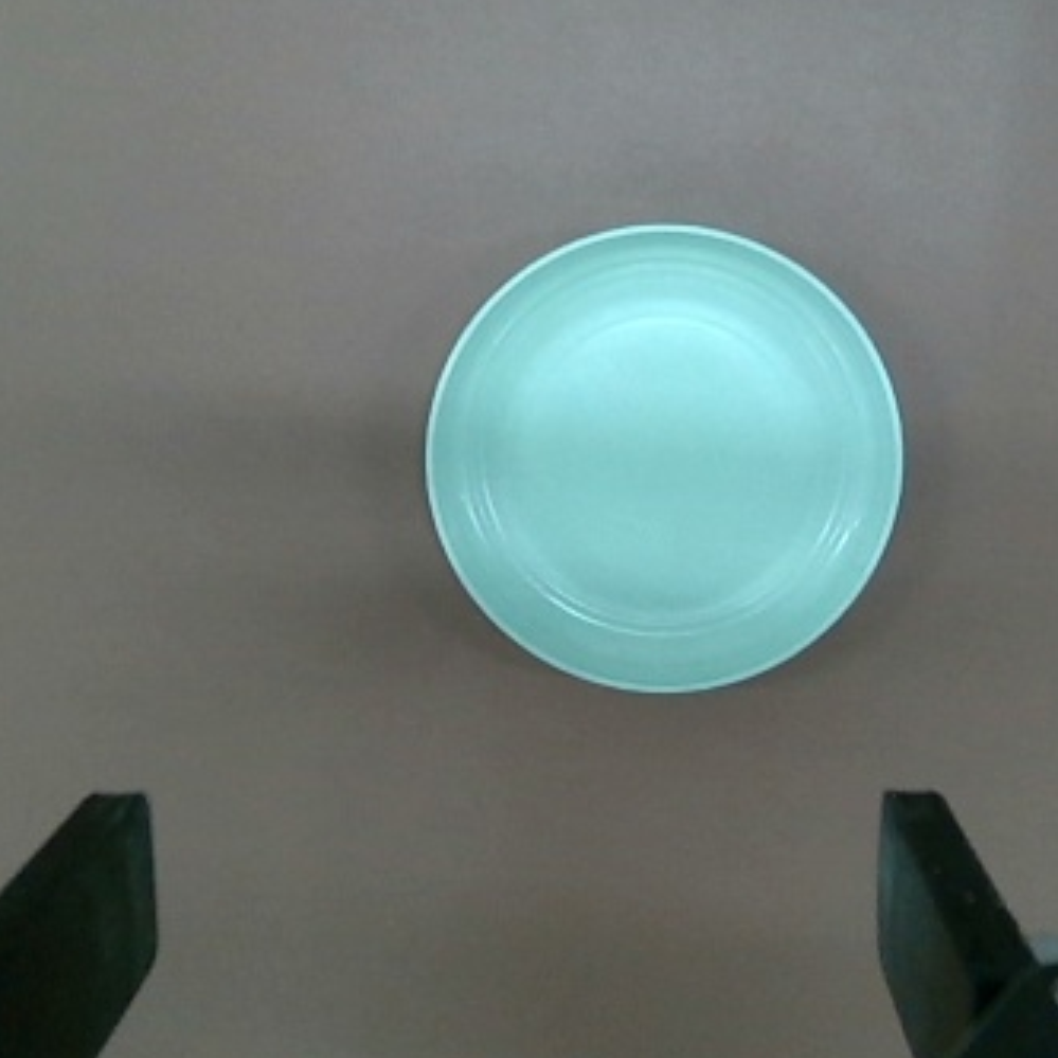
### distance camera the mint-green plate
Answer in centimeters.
53.3

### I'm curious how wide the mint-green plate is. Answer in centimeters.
19.8

